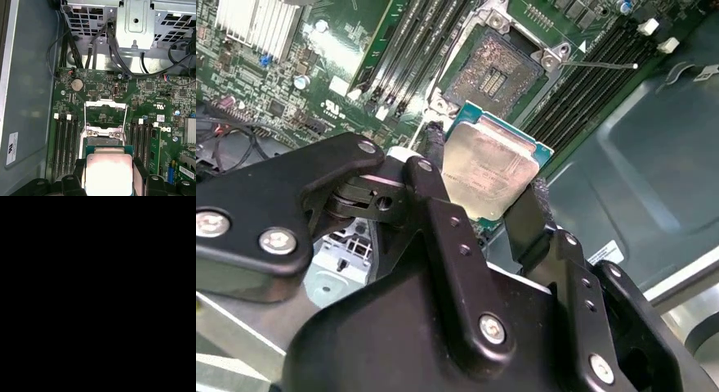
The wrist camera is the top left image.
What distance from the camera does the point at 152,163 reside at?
0.248 metres

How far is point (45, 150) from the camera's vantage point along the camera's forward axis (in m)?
0.262

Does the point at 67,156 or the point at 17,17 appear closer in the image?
the point at 17,17

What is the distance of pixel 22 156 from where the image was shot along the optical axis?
0.606 feet

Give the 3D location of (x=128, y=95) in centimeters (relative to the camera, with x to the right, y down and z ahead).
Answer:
(5.2, -0.5, 27.6)

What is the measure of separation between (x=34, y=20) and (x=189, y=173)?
276mm

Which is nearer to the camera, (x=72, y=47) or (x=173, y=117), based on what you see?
(x=173, y=117)

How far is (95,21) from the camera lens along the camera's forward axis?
24.5 cm

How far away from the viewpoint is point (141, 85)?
0.277 m

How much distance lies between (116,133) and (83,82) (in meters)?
0.102

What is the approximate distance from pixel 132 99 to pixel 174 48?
0.420ft

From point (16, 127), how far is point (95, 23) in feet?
0.609

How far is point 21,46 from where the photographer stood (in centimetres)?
15.9

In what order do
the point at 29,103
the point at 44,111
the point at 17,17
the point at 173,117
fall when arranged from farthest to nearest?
1. the point at 173,117
2. the point at 44,111
3. the point at 29,103
4. the point at 17,17

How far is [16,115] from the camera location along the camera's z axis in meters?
0.166

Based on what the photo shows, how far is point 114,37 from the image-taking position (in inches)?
8.37

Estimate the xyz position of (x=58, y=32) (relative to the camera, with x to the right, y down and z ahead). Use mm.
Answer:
(-68, -114, 282)

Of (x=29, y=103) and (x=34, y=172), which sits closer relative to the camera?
(x=29, y=103)

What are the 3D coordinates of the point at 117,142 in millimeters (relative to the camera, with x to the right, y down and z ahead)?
(33, 73, 265)

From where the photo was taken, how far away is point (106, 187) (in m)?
0.144

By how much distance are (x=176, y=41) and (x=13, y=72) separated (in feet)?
0.830

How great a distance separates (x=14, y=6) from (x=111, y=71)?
0.571 ft

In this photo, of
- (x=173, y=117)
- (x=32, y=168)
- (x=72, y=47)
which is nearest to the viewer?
(x=32, y=168)
